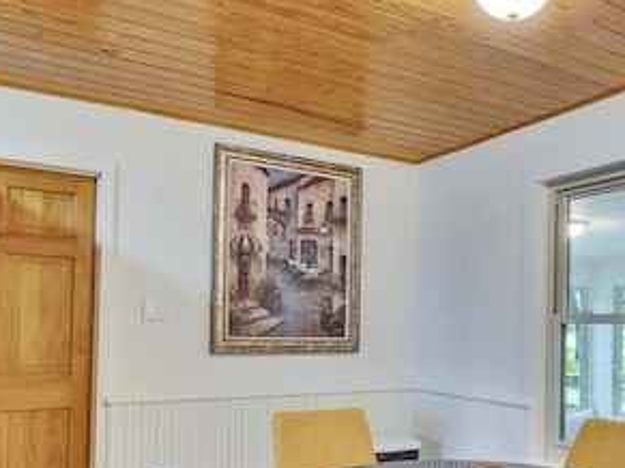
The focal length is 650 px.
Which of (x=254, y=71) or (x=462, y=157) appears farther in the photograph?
(x=462, y=157)

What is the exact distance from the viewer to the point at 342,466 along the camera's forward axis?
100 inches

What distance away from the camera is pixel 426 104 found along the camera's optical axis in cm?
308

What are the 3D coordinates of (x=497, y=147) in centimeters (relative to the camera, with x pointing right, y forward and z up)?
(101, 346, 46)

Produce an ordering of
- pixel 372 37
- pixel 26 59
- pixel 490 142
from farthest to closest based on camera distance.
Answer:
1. pixel 490 142
2. pixel 26 59
3. pixel 372 37

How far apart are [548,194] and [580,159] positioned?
1.04 feet

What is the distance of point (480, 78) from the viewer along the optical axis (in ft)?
8.94

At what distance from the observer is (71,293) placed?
10.9ft

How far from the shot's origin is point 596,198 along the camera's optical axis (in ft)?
9.72

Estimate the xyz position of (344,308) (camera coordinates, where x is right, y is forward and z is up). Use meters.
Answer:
(0.21, 3.81, -0.44)

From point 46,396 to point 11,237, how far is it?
0.75 metres

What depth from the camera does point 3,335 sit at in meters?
3.18

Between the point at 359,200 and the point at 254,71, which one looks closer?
the point at 254,71

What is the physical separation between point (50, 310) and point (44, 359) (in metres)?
0.23

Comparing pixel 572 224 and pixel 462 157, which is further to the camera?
pixel 462 157

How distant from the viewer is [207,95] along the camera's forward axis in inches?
126

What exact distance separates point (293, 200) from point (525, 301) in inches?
55.4

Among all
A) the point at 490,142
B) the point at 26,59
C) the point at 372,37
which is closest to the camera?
the point at 372,37

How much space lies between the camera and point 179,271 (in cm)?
345

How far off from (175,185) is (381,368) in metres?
1.57

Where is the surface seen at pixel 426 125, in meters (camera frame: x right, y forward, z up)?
(0.61, 3.39, 0.55)

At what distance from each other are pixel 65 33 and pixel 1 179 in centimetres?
93

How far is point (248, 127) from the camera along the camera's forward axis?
362 cm
